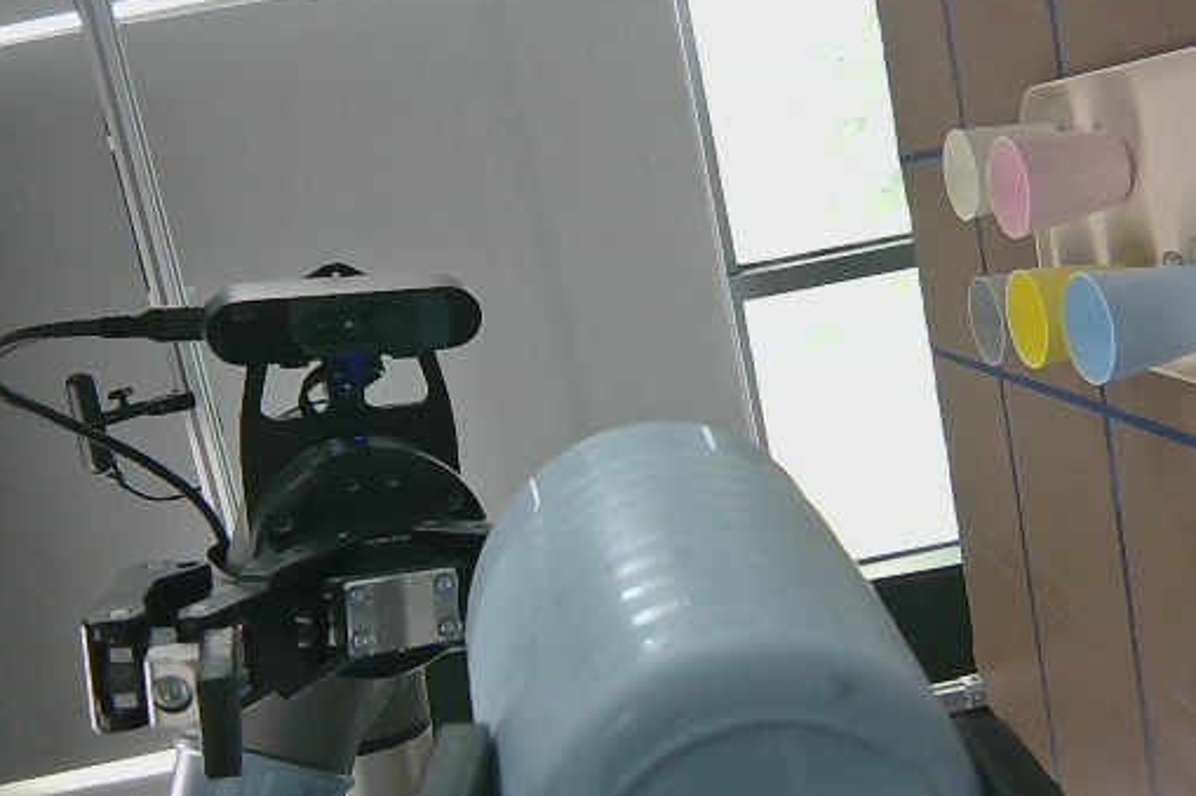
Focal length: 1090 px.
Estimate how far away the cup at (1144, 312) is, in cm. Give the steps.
Actual span ≈ 6.4 cm
Edges: (1136, 268), (1155, 365)
Span in the image = sqrt((1155 - 1136)^2 + (365 - 268)^2) = 99 px
Depth = focal length * actual span / span in the image = 1090 * 6.4 / 99 = 70.5 cm
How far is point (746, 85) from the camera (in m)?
2.334
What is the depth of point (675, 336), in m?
2.380
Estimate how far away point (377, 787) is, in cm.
58.8
